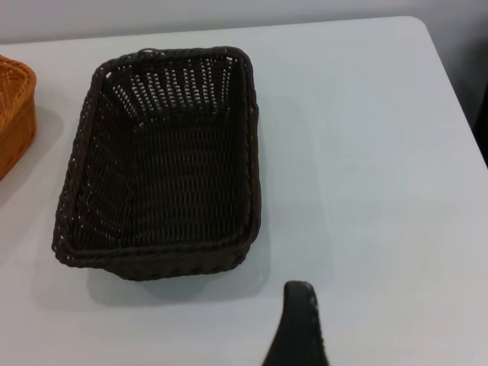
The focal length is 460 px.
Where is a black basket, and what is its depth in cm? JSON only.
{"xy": [163, 160], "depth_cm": 58.3}
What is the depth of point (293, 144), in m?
0.592
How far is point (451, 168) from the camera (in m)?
0.559
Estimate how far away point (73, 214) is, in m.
0.453
